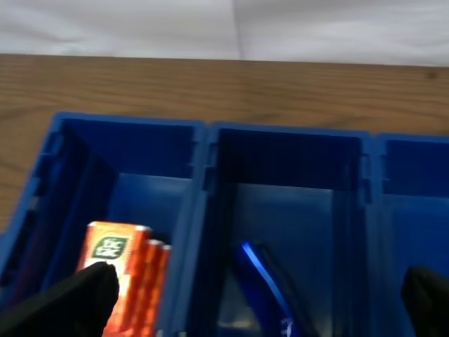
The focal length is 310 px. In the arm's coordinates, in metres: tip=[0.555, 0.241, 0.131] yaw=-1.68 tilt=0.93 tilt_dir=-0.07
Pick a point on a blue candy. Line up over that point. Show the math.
Blue candy: at (265, 271)
Spot straight below the gripper: (270, 287)
Gap right in the picture ≈ -0.003 m
Gap up in the picture ≈ 0.010 m
Picture right, in the arm's axes = (cos(yaw), sin(yaw)) = (cos(-1.68), sin(-1.68)) = (-0.109, -0.994)
Picture up, in the arm's axes = (-sin(yaw), cos(yaw)) = (0.994, -0.109)
Move = gap right × picture right + gap up × picture up = -0.003 × (-0.109, -0.994) + 0.010 × (0.994, -0.109) = (0.010, 0.002) m
Goal = tip + move = (0.555, 0.241) + (0.010, 0.002) = (0.565, 0.243) m
Length of the move = √(0.010² + 0.002²) = 0.010 m
Lined up before the move (within 0.02 m)? 0.010 < 0.02, so yes
